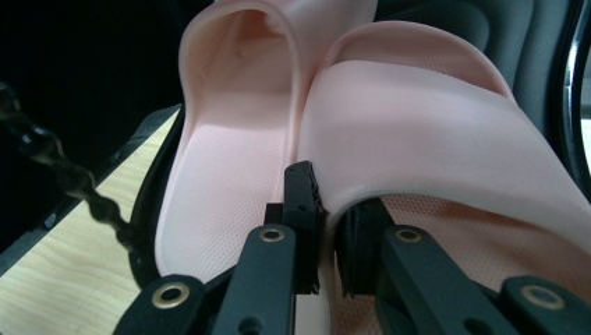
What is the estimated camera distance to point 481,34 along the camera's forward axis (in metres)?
0.197

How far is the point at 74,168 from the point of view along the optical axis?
0.173 m

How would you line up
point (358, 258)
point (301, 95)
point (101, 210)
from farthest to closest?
1. point (101, 210)
2. point (301, 95)
3. point (358, 258)

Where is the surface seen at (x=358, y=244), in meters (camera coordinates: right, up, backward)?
(0.016, -0.020, -0.078)

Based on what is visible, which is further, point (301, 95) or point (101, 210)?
point (101, 210)

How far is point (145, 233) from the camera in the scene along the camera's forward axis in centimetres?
22.1

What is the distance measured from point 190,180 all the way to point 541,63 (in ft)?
0.734

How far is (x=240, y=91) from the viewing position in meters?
0.208

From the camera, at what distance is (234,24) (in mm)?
211

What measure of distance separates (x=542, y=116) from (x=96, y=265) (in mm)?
439

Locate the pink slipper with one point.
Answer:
(446,119)

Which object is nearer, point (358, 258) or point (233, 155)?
point (358, 258)

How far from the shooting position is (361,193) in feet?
0.280

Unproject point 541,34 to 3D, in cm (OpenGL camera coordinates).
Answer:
(15.1, 8.2, -18.5)

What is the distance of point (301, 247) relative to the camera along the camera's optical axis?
80 millimetres

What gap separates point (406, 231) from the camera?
2.88 inches

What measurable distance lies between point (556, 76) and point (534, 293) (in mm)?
177
